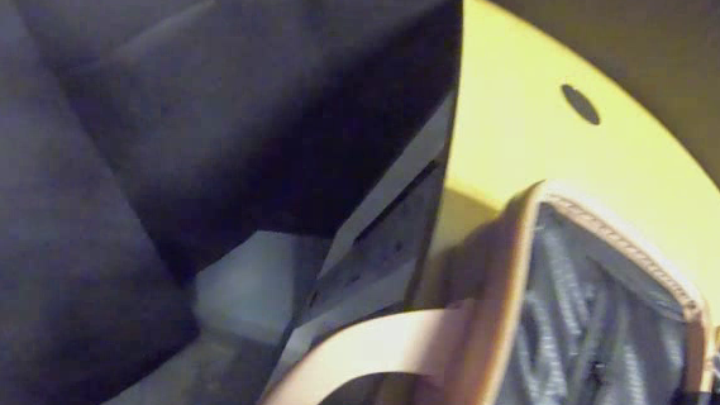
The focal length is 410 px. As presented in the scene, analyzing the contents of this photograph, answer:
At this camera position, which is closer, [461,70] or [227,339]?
[461,70]

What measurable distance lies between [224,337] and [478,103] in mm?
750

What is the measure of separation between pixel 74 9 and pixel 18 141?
12.2 cm

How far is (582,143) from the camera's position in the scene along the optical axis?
0.367 meters

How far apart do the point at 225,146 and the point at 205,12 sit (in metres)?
0.219

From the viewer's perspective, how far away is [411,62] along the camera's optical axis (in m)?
0.549

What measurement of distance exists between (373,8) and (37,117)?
37.0 cm

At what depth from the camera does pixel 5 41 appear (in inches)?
6.74

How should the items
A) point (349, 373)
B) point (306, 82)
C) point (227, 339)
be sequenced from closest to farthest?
point (349, 373), point (306, 82), point (227, 339)

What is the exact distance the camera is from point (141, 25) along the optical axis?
0.945 feet

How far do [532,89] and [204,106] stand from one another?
354mm

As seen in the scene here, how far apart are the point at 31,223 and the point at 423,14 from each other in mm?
491

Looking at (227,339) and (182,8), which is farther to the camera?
(227,339)

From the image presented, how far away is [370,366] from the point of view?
12.2cm

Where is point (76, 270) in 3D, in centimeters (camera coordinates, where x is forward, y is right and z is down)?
(31.6, -26.5, 7.0)

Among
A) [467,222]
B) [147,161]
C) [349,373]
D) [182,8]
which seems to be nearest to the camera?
[349,373]

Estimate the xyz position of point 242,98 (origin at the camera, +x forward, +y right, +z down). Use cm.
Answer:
(46.9, -13.6, -14.6)

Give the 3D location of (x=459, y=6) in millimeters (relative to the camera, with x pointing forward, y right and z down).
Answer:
(441, 139, -269)

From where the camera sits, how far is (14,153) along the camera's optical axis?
211mm

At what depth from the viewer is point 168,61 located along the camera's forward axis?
1.138 feet

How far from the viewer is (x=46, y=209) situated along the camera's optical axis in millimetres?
256

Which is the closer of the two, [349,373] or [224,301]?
[349,373]

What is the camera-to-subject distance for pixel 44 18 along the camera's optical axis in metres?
0.197
